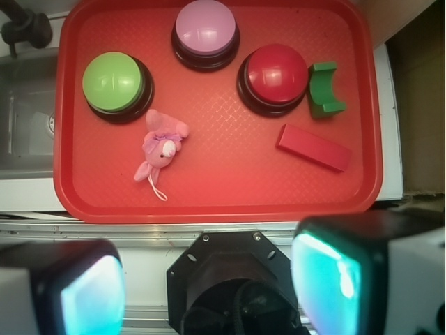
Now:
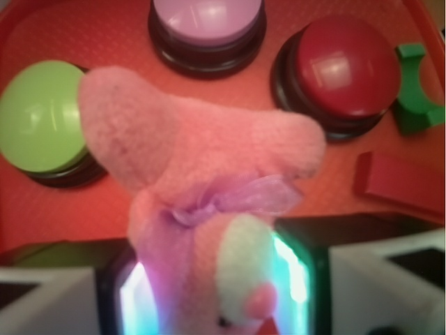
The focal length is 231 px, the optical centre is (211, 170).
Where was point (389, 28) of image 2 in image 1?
[324, 49]
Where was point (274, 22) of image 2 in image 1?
[246, 41]
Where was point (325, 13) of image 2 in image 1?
[281, 37]
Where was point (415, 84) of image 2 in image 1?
[326, 88]
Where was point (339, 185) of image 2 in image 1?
[268, 141]
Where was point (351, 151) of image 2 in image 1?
[279, 123]
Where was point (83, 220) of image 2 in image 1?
[123, 141]
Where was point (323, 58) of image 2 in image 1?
[261, 68]
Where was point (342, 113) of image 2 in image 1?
[268, 99]
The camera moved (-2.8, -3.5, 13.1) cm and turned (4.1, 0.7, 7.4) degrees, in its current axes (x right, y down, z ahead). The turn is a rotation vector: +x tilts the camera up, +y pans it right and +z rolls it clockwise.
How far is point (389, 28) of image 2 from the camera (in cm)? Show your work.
Match in image 1: (324, 49)
Lens distortion: too large to triangulate
Depth by eye ≈ 18.0 cm
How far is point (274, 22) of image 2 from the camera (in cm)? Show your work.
Match in image 1: (246, 41)
Lens distortion: too large to triangulate
Depth by eye ≈ 17.5 cm
